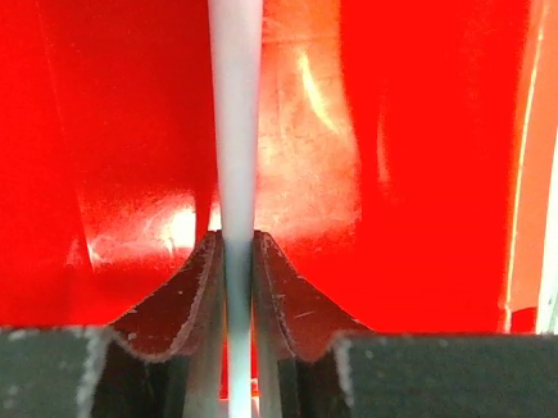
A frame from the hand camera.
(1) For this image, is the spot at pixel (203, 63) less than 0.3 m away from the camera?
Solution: yep
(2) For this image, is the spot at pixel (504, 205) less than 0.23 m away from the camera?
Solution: yep
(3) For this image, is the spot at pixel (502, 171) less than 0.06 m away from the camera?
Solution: nope
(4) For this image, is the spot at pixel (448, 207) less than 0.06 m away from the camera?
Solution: nope
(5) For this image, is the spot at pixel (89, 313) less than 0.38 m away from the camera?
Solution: yep
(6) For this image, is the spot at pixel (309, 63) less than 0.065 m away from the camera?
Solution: nope
